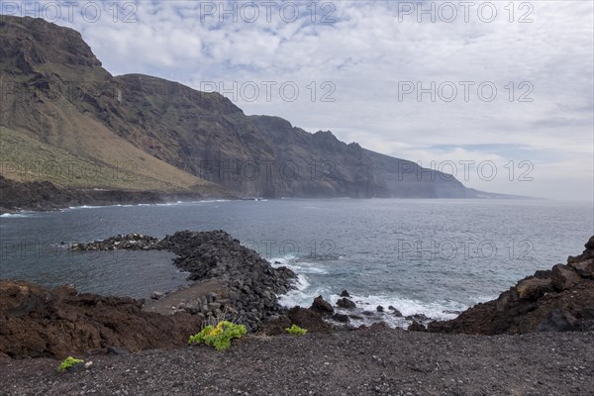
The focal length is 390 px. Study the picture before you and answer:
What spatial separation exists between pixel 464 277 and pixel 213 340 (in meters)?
28.9

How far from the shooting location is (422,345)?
33.8 ft

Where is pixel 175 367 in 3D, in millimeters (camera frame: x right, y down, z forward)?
(-2628, 3679, 8477)

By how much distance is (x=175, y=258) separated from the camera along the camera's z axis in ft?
119

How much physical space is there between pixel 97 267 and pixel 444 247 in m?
39.0

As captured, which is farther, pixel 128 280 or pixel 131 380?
pixel 128 280

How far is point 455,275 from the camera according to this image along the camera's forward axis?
33969 millimetres

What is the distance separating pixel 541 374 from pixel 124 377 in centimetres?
894

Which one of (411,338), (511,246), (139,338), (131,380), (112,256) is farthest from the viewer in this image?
(511,246)

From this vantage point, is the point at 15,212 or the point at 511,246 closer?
the point at 511,246

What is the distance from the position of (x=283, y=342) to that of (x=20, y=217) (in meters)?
72.5

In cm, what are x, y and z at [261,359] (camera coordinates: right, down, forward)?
(-81, 373, 902)

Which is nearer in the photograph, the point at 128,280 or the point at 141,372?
the point at 141,372

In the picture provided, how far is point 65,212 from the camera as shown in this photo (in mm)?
77750

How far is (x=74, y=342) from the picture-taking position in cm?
1176

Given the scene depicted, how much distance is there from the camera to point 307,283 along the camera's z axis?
30328 millimetres

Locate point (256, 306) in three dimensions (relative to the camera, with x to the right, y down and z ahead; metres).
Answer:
(-2.38, 6.44, 23.23)

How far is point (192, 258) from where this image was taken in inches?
1368

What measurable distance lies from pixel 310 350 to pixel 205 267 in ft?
74.5

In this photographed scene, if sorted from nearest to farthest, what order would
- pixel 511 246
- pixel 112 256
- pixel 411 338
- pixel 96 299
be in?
pixel 411 338 → pixel 96 299 → pixel 112 256 → pixel 511 246

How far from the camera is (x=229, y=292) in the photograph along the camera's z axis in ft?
75.9

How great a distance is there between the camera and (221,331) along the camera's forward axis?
10070 mm

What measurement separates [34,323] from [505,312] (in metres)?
17.5
